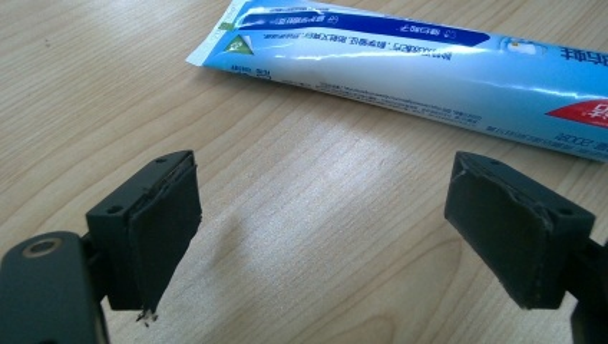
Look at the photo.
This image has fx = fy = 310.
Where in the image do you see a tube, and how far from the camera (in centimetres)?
(430, 65), 12cm
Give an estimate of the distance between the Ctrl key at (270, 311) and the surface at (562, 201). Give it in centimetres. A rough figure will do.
I'd need a view that shows the Ctrl key, and this one doesn't.
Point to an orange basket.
I can't see the orange basket here.
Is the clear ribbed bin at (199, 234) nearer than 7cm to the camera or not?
I can't see the clear ribbed bin here.
